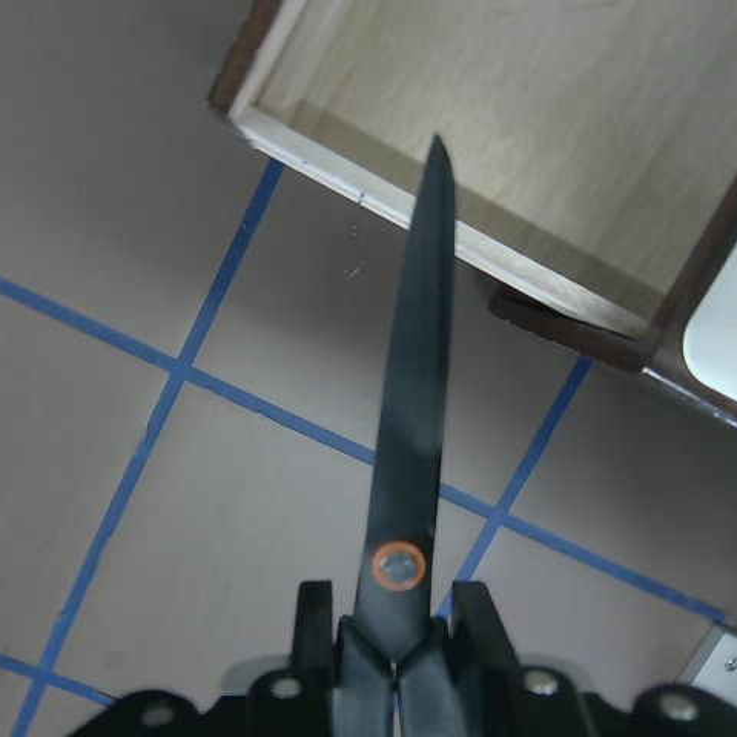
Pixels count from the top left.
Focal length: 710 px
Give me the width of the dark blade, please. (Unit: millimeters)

12

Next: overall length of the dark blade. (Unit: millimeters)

101

